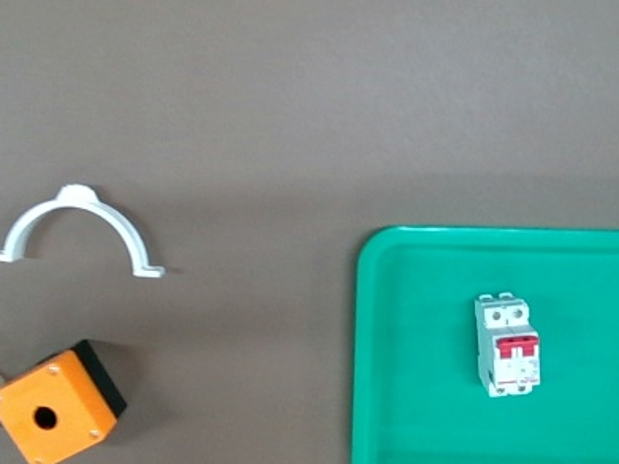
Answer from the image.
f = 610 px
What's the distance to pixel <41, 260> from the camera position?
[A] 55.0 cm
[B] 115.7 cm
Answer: [A] 55.0 cm
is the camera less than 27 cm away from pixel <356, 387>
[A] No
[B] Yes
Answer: [A] No
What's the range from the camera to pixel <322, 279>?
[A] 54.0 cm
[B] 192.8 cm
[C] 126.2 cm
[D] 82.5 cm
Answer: [A] 54.0 cm
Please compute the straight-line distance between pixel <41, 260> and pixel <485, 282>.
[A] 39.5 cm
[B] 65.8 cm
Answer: [A] 39.5 cm
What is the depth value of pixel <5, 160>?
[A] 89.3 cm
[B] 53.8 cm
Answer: [B] 53.8 cm
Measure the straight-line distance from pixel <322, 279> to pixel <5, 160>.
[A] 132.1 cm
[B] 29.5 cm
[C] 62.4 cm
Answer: [B] 29.5 cm
